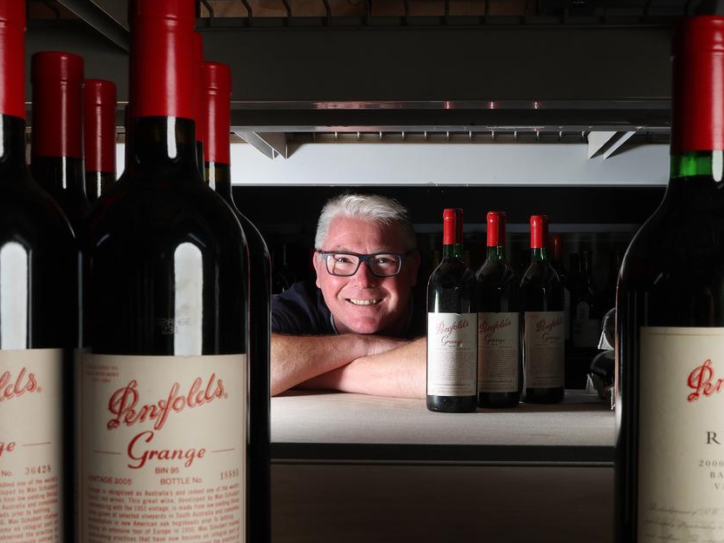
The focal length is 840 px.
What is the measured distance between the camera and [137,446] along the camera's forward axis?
360 millimetres

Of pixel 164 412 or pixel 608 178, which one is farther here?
pixel 608 178

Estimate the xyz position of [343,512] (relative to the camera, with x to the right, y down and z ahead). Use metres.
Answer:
(-0.01, 0.17, 0.60)

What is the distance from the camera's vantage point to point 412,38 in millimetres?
567

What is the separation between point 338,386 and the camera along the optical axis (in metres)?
1.41

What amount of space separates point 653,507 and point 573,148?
165cm

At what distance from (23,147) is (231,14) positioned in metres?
0.35

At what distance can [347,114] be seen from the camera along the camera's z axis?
27.2 inches

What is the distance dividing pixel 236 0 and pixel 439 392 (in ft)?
2.17

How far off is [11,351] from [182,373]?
7 centimetres

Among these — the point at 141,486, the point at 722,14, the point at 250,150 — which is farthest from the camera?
the point at 250,150

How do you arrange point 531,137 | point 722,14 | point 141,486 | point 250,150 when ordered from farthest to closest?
point 250,150, point 531,137, point 722,14, point 141,486

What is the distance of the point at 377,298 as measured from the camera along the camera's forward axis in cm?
202

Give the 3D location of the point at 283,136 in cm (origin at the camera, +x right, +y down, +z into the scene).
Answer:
(-18, -30, 189)

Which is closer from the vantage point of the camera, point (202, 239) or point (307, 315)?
point (202, 239)

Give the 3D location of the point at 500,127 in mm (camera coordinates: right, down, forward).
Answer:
(125, -129, 750)

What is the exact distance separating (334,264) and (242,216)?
56.7 inches

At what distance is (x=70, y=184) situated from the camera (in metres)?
0.49

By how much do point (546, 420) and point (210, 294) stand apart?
2.27 ft

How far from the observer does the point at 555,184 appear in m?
1.93

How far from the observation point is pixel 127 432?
1.18 feet

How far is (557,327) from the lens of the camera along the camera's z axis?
3.98ft

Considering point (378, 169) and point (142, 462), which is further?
point (378, 169)
